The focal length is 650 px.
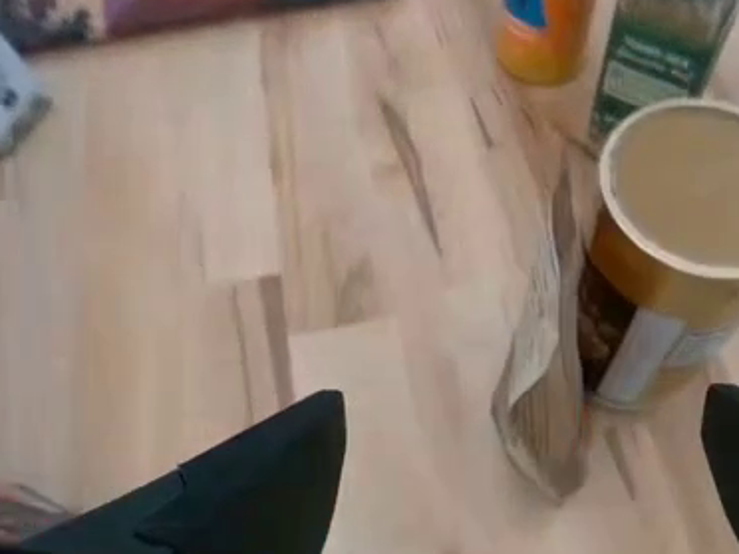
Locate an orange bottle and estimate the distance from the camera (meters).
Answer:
(545, 6), 0.285 meters

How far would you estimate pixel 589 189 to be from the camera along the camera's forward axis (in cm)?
29.1

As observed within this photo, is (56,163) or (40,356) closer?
(40,356)

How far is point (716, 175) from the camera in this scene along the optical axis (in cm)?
16.4

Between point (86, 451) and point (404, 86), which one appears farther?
point (404, 86)

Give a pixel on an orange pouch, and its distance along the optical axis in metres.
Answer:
[541,374], 0.166 metres

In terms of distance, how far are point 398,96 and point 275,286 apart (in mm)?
119

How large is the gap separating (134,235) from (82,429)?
9.0cm

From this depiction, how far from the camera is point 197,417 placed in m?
0.263

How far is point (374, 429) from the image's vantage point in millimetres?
250

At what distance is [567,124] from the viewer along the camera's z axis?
12.23 inches

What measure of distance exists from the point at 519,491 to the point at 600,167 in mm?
128

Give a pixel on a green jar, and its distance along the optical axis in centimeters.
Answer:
(674, 36), 23.4 centimeters

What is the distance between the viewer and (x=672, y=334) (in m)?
0.171

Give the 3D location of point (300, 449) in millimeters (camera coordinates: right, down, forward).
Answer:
(-9, 23, 88)

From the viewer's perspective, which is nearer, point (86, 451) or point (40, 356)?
point (86, 451)

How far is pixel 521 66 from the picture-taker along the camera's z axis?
0.319 m

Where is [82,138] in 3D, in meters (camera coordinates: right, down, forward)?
(-0.138, -0.068, 0.344)

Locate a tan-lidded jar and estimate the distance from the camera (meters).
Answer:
[704, 245], 0.150 meters

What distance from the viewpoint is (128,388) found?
27.3 cm

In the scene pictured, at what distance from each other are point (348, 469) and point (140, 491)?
0.585 ft
